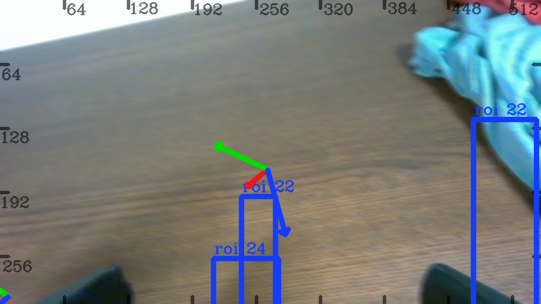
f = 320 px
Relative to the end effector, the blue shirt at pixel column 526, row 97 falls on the right.
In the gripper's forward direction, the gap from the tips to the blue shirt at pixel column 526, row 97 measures 179 mm.
